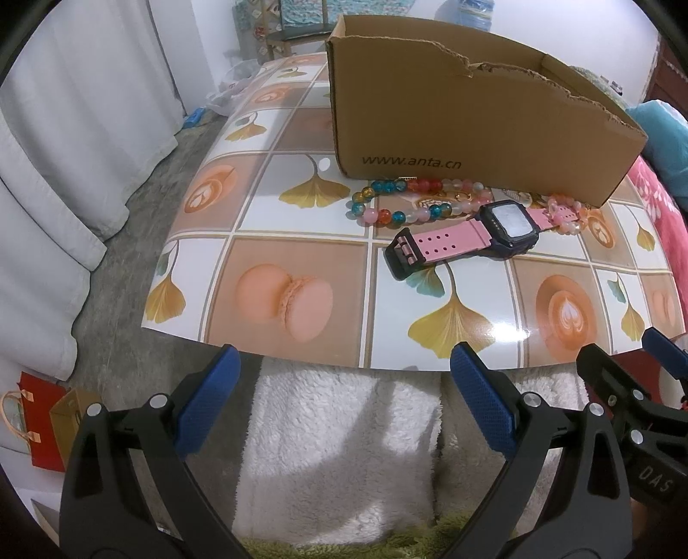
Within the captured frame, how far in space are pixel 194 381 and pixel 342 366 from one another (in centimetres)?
9.0

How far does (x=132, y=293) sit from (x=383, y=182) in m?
0.943

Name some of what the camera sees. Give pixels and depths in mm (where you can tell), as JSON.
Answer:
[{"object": "open cardboard box", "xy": [473, 129], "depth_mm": 147}, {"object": "multicoloured bead bracelet", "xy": [387, 202]}, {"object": "pink-strapped watch", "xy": [469, 237], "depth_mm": 160}]

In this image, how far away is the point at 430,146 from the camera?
16.6 centimetres

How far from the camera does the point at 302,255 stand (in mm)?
168

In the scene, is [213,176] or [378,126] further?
[213,176]

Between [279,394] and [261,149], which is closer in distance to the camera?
[279,394]

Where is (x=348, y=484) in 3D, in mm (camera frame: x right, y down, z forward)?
(1, 132, 126)

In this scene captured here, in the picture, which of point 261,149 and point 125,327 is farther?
point 125,327

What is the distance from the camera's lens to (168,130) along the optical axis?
1.016 meters

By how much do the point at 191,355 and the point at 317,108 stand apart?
0.670 metres

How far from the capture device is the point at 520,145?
15.0 cm

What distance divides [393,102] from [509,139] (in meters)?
0.091

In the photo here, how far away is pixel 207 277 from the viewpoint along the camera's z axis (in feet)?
0.532

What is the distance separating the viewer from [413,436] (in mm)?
131

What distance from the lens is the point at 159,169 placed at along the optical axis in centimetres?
101.2

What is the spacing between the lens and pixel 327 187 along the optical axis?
20.0 cm

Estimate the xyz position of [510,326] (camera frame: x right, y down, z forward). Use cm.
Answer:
(10.1, 3.3, 13.9)
